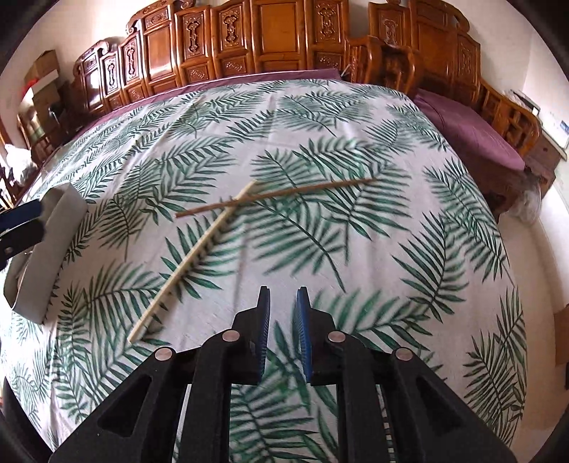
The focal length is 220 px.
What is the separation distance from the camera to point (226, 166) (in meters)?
0.24

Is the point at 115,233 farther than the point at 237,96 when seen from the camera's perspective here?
No

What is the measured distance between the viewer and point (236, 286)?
16.0 centimetres

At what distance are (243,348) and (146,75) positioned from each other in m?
1.54

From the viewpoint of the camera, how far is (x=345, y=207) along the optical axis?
0.642 ft

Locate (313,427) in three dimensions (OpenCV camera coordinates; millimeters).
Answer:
(19, 119, 101)

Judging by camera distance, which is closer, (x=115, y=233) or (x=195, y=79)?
(x=115, y=233)

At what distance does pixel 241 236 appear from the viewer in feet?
0.61

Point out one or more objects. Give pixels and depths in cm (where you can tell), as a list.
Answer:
- pale chopstick [190, 254]: 17.3 cm
- palm-leaf tablecloth [356, 249]: 17.1 cm
- thin brown chopstick [276, 194]: 20.9 cm
- purple undercloth [469, 125]

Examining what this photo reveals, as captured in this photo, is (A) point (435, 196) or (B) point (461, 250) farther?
(A) point (435, 196)

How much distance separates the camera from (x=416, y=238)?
6.79 inches

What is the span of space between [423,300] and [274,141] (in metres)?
0.24

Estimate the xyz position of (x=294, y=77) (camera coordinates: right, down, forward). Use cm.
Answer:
(4.8, -70.3, 75.6)

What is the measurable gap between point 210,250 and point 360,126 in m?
0.27

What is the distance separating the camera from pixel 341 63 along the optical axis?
0.79 meters

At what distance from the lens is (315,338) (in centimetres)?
8.0

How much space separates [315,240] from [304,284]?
0.04m

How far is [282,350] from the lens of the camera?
13.3 cm
